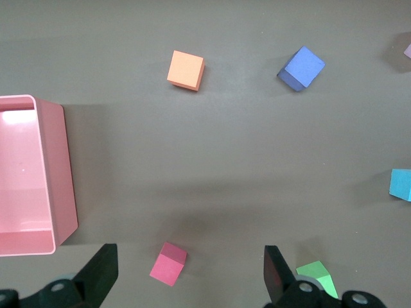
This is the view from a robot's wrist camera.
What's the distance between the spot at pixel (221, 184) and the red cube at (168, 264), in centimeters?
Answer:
21.1 cm
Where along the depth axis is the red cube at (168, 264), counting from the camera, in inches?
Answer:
21.3 in
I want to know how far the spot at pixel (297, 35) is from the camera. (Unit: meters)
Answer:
0.537 m
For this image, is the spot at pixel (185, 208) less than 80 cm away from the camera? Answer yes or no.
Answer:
yes
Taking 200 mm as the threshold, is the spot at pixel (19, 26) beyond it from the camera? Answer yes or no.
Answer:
yes
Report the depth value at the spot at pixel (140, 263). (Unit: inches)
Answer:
23.8 in
